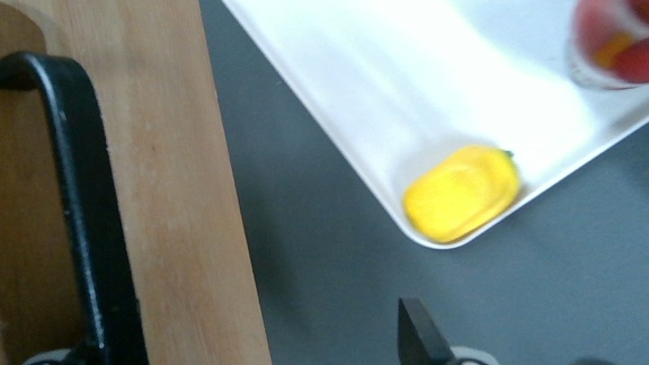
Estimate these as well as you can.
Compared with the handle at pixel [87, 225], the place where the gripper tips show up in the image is lower.
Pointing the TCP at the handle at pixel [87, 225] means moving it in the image up.
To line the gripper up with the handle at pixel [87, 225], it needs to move 4.3 cm left.
